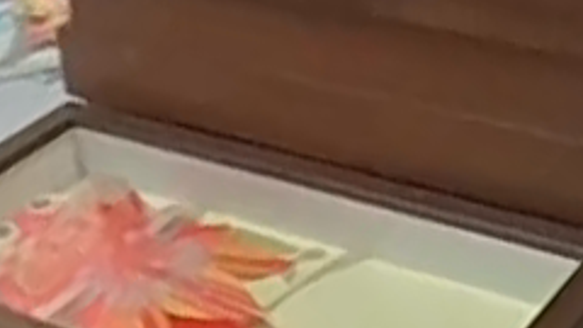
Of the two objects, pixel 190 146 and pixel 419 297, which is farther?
pixel 190 146

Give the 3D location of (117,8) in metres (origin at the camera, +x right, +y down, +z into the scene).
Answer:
(-0.096, -0.086, 0.781)

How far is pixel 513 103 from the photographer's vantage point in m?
0.67

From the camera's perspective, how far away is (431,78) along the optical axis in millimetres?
686

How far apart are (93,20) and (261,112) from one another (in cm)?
11.5

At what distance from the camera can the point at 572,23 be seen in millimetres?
626

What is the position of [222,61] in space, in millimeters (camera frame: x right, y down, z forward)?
(-37, -55, 757)

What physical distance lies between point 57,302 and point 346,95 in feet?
0.59

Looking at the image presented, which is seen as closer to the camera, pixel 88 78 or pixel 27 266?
pixel 27 266

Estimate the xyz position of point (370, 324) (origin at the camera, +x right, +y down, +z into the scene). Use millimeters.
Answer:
(39, 78, 686)

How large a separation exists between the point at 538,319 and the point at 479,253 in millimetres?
44

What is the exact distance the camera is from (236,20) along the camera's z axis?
0.74 metres

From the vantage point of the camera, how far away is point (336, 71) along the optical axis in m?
0.72

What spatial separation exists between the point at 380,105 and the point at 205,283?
0.411ft

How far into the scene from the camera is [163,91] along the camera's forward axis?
787mm

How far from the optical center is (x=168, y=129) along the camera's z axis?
2.611ft

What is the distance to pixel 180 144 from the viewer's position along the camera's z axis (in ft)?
2.60

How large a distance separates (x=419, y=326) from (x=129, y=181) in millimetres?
213

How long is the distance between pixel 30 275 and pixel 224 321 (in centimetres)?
10.5

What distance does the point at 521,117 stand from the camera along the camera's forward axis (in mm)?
667

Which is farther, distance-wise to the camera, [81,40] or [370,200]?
[81,40]
